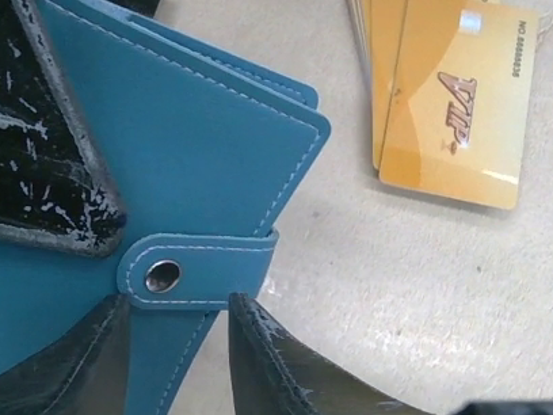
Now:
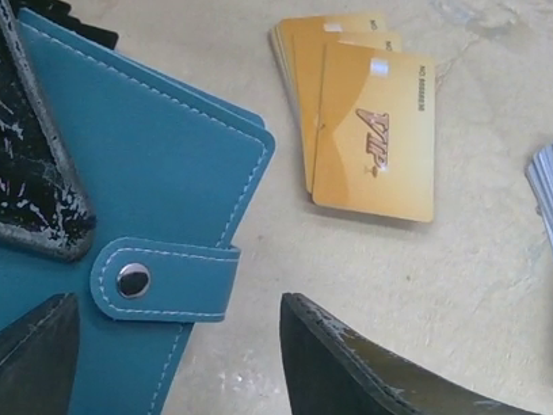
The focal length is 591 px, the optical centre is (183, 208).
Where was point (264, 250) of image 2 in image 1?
[320, 229]
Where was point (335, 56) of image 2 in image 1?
[419, 7]
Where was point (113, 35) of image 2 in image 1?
out of view
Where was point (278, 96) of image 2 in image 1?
[348, 51]
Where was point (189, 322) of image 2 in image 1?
moved
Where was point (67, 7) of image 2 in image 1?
out of view
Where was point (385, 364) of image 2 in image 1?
on the gripper
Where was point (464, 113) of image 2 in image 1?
out of view
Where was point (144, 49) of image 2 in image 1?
out of view
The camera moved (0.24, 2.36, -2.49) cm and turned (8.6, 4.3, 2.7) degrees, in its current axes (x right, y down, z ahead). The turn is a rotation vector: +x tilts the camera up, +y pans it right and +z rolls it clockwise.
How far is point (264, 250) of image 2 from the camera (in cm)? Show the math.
Match in image 1: (320, 229)
Lens distortion: small
Corrected for the turn = (320, 229) rotated by (-8.6, -4.3, -2.7) degrees = (279, 313)
Disparity in y = 313 − 250 = 63 px
Pixels from centre = 313 − 208 = 105 px
Depth = (focal length × move down − pixels from centre × move ahead) / disparity = (591 × 2.36 − 105 × (-2.49)) / 63 = (1394.76 − (-261.45)) / 63 = 1656.21 / 63 = 26.3 cm
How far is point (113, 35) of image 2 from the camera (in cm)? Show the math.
Match in image 1: out of view, so can't triangulate
Estimated depth ≈ 27.9 cm
